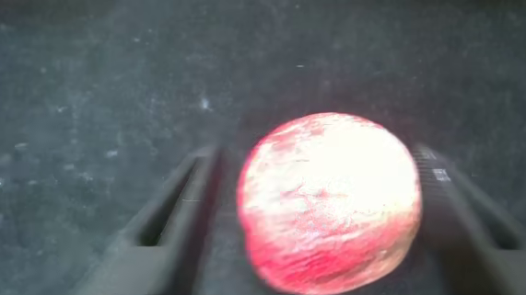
Not the length, the width: how wide is the red fruit located at column 330, row 198? Round it. Say it as you would aloud. -> Six centimetres
Please tell me the depth of the red fruit located at column 330, row 198 as seen from the camera. Round it. Say it as you would aloud. -> Ten centimetres
